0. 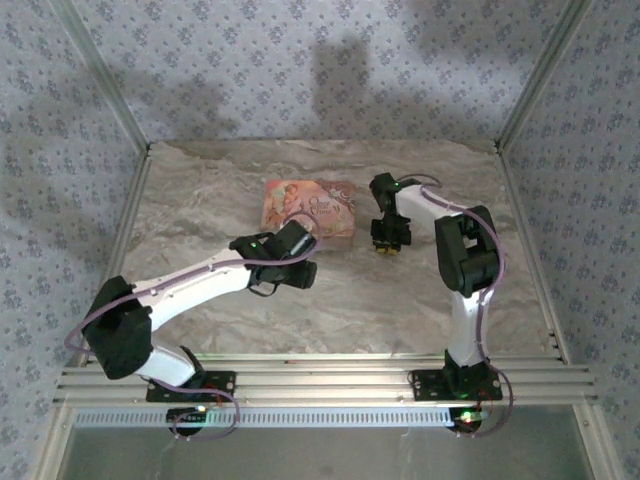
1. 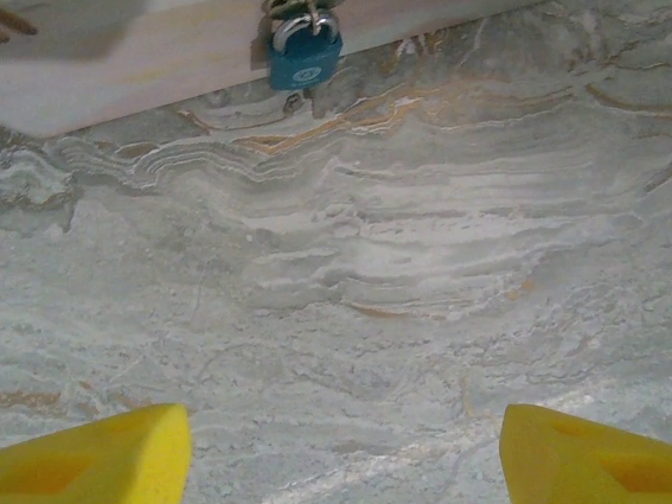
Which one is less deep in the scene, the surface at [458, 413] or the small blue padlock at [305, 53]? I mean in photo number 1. Out of the surface at [458, 413] and the small blue padlock at [305, 53], closest to the camera is the small blue padlock at [305, 53].
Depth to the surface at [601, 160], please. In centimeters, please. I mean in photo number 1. The range from the camera to the surface at [601, 160] is 19.4 cm.
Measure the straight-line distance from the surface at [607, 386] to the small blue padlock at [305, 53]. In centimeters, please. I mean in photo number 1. In the real scene, the surface at [607, 386] and the small blue padlock at [305, 53] are separated by 17.8 cm, point to point.
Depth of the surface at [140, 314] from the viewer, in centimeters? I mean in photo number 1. The surface at [140, 314] sits 18.7 cm from the camera.
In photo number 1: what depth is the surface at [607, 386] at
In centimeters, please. In camera coordinates, the surface at [607, 386] has a depth of 19.4 cm.
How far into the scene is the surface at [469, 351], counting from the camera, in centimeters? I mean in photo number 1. Along the camera's viewing axis, the surface at [469, 351] is 19.2 cm out.
